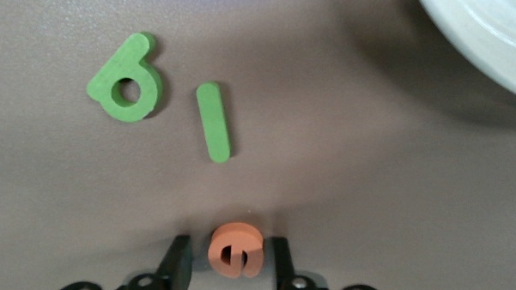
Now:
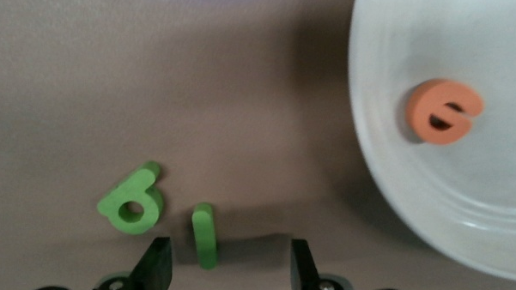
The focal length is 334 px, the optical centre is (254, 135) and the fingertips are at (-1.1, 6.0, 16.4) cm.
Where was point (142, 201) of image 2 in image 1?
[137, 76]
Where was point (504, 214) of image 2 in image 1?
out of view
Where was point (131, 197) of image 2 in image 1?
[124, 73]
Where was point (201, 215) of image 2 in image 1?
[206, 90]
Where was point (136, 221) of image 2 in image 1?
[132, 105]
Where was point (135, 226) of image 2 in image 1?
[131, 110]
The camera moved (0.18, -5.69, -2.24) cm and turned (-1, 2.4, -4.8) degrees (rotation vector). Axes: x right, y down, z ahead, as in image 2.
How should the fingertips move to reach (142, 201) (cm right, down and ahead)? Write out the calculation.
Match in image 1: (137, 76)
Lens distortion: small
Corrected for the turn = (137, 76) rotated by (1, -2.4, 4.8) degrees = (126, 59)
Shift in y = 59 - 201 = -142 px
Pixels from centre = 59 - 135 = -76 px
Depth = (focal length × move down - pixels from centre × move ahead) / shift = (334 × (-5.69) - (-76) × (-2.24)) / (-142) = (-1900.46 - 170.24) / (-142) = -2070.7 / (-142) = 14.6 cm
Right of the camera = (x - centre x) × depth / focal length = (142 - 254) × 14.6 / 334 = -4.9 cm
Down from the camera = (y - centre y) × depth / focal length = (201 - 135) × 14.6 / 334 = 2.9 cm
From the fingertips = (right, down, depth) - fingertips = (-4.9, 2.9, 14.6) - (-1.1, 6.0, 16.4) = (-3.8, -3.1, -1.8) cm
Between the fingers? no
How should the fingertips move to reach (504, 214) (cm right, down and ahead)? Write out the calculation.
Match in image 1: out of view, so can't triangulate
Depth by eye ≈ 14.8 cm
Right of the camera ≈ 11.2 cm
Down from the camera ≈ 3.6 cm
From the fingertips = (right, down, depth) - fingertips = (11.2, 3.6, 14.8) - (-1.1, 6.0, 16.4) = (12.3, -2.4, -1.6) cm
Between the fingers? no
